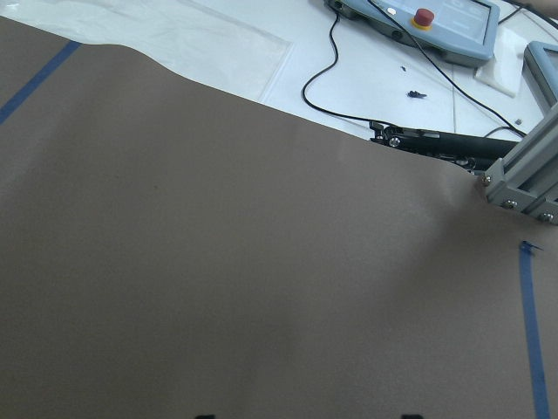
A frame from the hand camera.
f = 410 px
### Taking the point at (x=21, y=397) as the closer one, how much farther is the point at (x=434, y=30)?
402 millimeters

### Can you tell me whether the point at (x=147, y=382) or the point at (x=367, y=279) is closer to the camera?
the point at (x=147, y=382)

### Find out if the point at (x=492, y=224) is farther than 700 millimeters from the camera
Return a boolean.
false

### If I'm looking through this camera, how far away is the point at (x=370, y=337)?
251 millimeters

